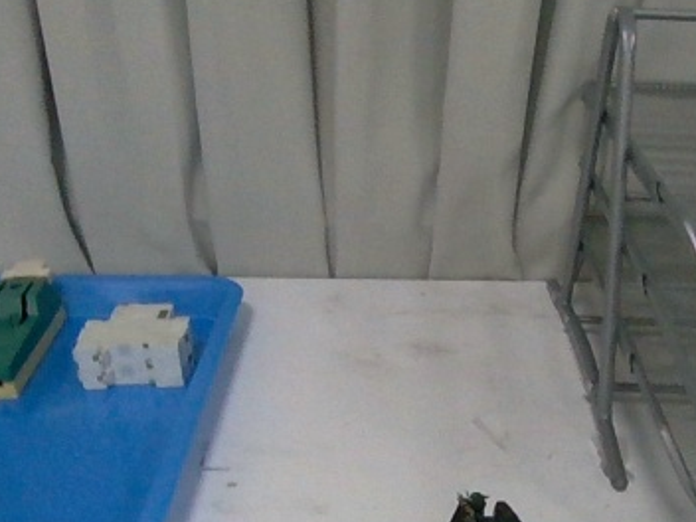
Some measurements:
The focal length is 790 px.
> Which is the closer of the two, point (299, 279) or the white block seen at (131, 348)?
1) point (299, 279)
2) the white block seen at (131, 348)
2
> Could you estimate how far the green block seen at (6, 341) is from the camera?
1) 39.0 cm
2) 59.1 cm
2
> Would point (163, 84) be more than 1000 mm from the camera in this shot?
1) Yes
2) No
2
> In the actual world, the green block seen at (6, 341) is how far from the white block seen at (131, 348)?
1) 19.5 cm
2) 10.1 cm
2
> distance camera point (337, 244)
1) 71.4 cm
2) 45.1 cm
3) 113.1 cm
1
